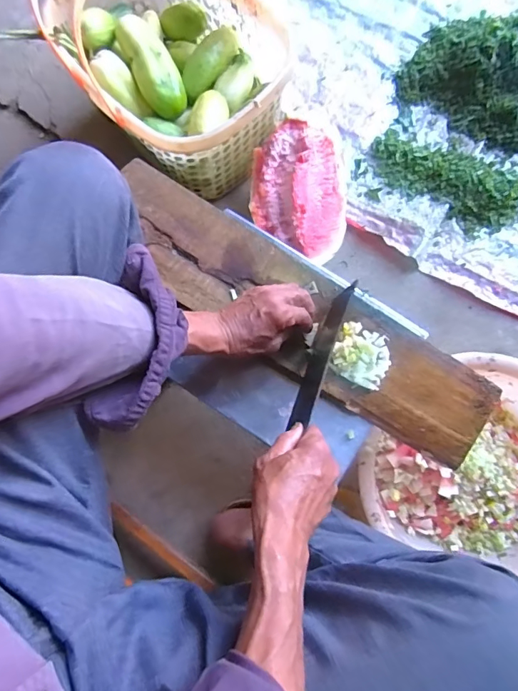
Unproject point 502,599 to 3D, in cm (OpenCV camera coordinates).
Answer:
(19.1, 19.9, 35.1)

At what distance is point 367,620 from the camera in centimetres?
36.8

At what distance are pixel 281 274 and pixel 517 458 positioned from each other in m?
0.512

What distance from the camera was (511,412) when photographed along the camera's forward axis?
795 mm

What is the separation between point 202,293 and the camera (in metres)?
0.620

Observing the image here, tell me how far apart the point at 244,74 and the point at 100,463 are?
71.3 centimetres

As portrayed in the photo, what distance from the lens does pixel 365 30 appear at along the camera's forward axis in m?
0.965

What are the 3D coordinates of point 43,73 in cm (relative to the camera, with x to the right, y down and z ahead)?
(-44.7, -56.4, 93.0)

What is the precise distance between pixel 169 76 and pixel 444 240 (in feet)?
1.904

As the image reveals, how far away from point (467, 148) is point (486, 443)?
597 millimetres

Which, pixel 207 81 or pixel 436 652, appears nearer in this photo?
pixel 436 652

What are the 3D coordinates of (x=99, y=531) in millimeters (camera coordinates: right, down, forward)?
(-146, 170, 408)

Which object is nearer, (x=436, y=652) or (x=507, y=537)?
(x=436, y=652)

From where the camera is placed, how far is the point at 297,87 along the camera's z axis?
0.939 metres

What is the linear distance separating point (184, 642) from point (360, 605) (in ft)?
0.517

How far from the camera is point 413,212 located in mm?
870

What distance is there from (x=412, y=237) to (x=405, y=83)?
0.348 meters

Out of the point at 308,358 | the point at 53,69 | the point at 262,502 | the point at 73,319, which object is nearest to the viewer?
the point at 73,319

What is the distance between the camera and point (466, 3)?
39.37 inches

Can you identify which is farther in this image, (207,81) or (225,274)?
(207,81)

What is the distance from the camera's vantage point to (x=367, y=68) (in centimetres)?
94.8

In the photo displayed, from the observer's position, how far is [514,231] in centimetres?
87.9

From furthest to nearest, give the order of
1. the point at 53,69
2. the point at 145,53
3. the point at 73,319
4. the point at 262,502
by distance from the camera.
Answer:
the point at 53,69, the point at 145,53, the point at 262,502, the point at 73,319
